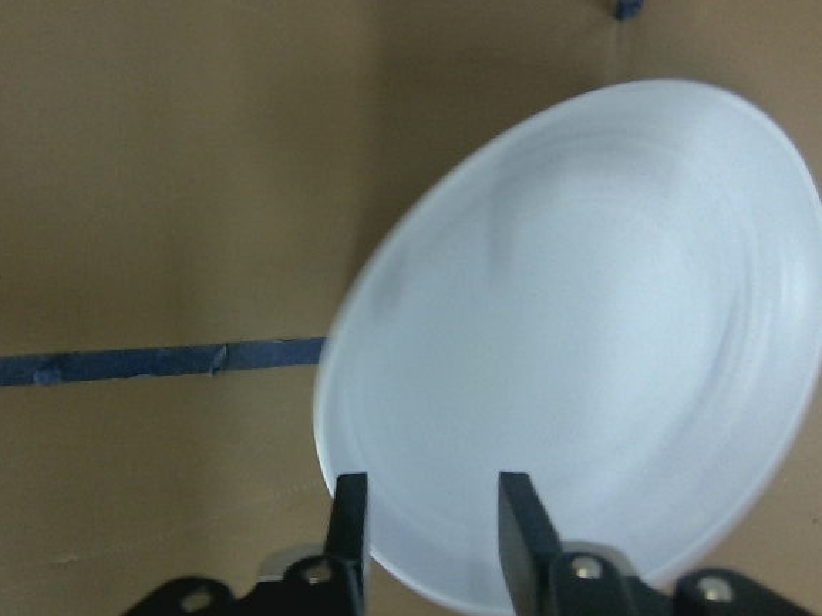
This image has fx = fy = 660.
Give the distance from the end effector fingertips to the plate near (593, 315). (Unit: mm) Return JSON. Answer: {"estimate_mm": 118}
